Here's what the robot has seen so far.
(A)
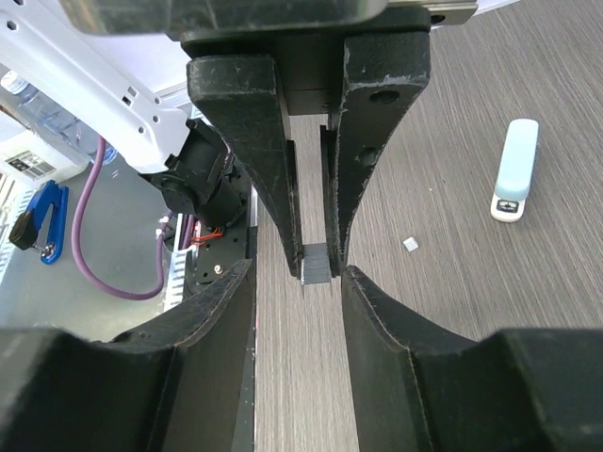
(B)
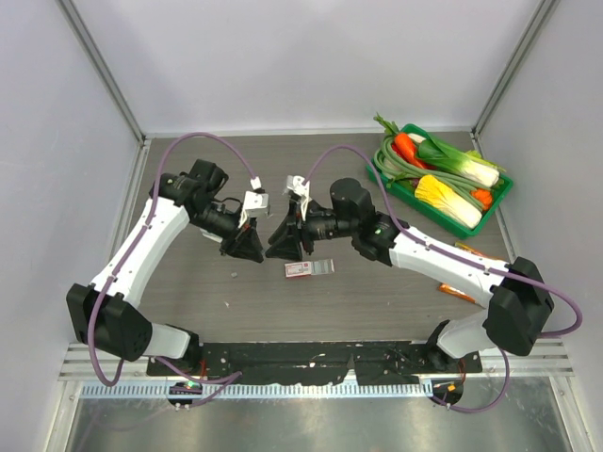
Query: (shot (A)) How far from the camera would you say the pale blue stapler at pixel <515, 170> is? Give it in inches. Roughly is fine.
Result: ~13 inches
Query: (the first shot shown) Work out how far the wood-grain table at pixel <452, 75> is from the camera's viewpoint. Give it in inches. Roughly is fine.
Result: ~19 inches
